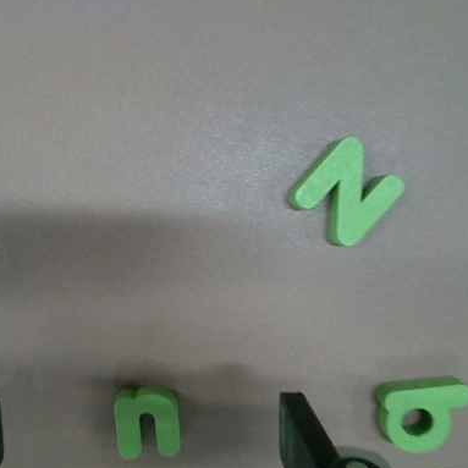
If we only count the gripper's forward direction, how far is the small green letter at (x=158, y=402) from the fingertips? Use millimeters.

8 mm.

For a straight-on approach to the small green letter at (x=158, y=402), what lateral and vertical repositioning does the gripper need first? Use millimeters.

6 mm to the right / 4 mm down.

